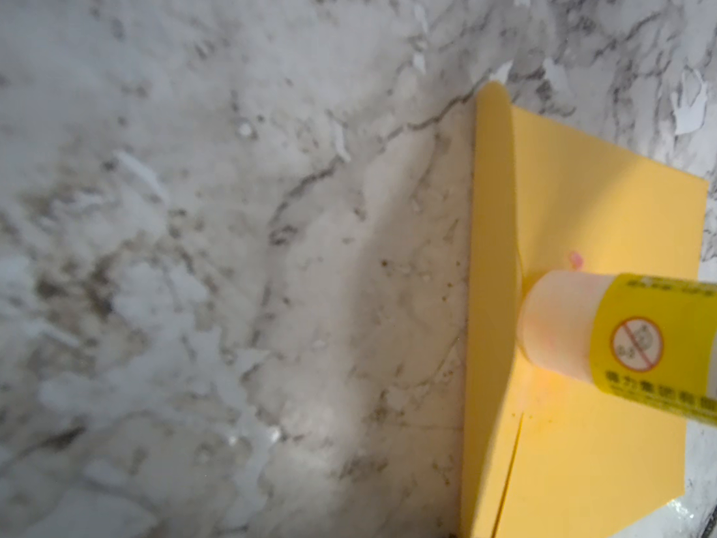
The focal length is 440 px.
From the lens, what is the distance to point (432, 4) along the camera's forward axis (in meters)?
0.085

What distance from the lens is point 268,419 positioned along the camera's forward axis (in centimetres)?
7.4

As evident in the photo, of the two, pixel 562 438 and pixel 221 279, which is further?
pixel 562 438

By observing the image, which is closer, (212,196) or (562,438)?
(212,196)

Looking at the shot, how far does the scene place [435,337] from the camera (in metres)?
0.086

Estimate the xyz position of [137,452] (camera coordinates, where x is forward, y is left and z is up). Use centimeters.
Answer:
(6.7, 3.0, -2.4)

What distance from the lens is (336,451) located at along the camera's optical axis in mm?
80

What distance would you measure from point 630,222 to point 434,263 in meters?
0.066

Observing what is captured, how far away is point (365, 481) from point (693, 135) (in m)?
0.149

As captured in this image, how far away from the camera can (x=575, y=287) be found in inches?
3.18

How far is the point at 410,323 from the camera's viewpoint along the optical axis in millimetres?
84

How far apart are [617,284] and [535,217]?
24mm

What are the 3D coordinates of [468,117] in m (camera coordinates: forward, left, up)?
(0.089, -0.023, 0.028)

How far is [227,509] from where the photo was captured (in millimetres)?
72

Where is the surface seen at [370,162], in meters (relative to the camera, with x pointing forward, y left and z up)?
(0.081, -0.003, 0.017)

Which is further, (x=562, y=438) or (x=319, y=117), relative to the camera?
(x=562, y=438)

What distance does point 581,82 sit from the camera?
0.105 m

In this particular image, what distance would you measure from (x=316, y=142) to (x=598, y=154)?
7.3 centimetres

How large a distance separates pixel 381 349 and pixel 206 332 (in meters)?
0.030

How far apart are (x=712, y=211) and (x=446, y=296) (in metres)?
0.133

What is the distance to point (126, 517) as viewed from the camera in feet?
0.217
